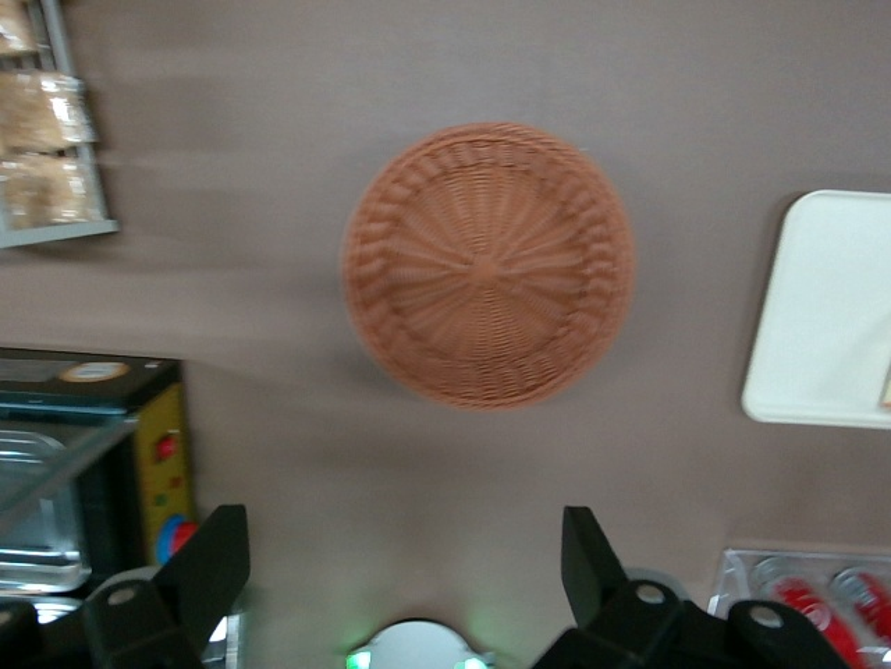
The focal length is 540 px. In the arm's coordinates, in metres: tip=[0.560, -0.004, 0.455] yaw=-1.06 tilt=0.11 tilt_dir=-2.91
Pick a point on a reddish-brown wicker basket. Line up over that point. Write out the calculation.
Reddish-brown wicker basket: pixel (490, 250)
Spot straight below the gripper: (447, 280)
Offset right in the image: about 0.048 m
Offset up in the image: about 0.032 m
Image right, in the arm's axes = (cos(yaw), sin(yaw)) = (cos(-1.06), sin(-1.06)) = (0.489, -0.872)
Image up, in the arm's axes = (-sin(yaw), cos(yaw)) = (0.872, 0.489)
Move = offset right * image right + offset up * image up = 0.048 * (0.489, -0.872) + 0.032 * (0.872, 0.489) = (0.051, -0.026) m
Goal = tip + move = (0.560, -0.004) + (0.051, -0.026) = (0.611, -0.030) m
Distance to move = sqrt(0.051^2 + (-0.026)^2) = 0.057 m
Already lined up (within 0.02 m)? 0.057 >= 0.02, so no
